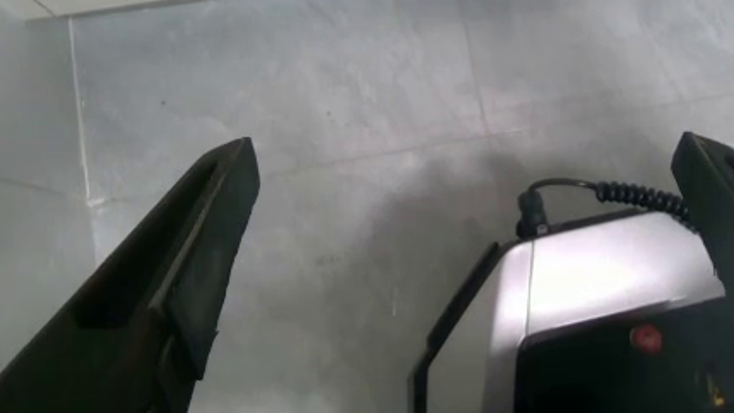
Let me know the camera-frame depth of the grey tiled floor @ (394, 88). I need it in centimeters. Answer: Approximately 80.7 cm.
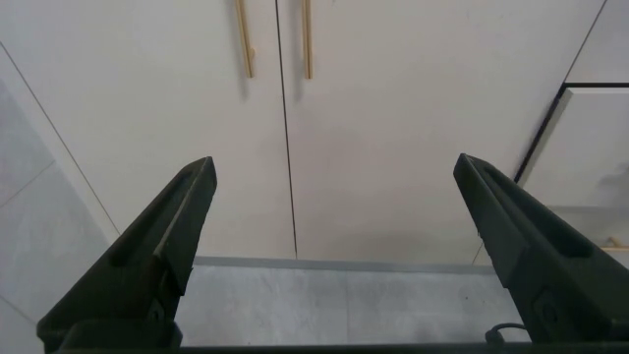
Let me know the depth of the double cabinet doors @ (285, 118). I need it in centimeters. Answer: Approximately 53.1 cm.
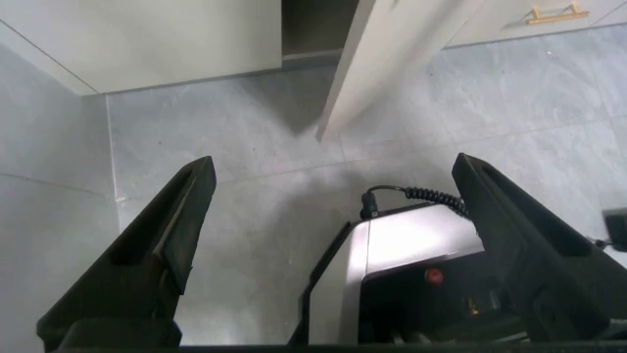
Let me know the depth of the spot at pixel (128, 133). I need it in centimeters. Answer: Approximately 78.3 cm.
